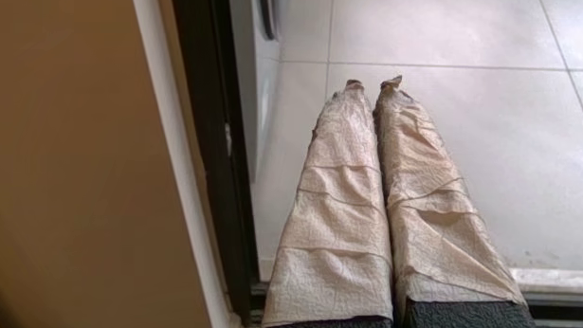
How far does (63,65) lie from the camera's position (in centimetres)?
53.4

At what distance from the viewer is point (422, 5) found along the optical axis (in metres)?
1.687

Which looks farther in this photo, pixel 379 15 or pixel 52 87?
pixel 379 15

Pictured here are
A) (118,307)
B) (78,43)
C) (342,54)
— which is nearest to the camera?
(78,43)

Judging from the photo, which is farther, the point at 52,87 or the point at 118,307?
the point at 118,307

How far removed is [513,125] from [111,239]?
963mm

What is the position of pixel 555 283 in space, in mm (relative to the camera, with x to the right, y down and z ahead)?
(457, 208, 1059)

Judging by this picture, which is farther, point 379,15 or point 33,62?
point 379,15

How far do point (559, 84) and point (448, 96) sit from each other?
0.275 meters

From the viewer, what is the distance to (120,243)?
729 millimetres

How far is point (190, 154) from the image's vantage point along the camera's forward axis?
702 mm

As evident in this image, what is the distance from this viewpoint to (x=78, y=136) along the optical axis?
60.0 centimetres

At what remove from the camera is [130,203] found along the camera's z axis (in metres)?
0.670

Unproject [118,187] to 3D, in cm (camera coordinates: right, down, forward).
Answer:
(-17.9, 2.4, 65.2)

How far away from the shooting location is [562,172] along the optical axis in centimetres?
126.9

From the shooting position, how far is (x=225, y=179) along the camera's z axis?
0.762 m

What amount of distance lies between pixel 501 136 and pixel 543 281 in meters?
0.382

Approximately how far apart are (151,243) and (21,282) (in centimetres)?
22.4

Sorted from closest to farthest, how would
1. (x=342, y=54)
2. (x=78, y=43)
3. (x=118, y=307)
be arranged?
(x=78, y=43), (x=118, y=307), (x=342, y=54)

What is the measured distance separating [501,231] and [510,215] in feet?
0.154

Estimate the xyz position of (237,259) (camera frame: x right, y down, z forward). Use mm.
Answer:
(-77, 136, 896)

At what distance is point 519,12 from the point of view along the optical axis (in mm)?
1639

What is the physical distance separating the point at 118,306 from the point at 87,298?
0.041 meters
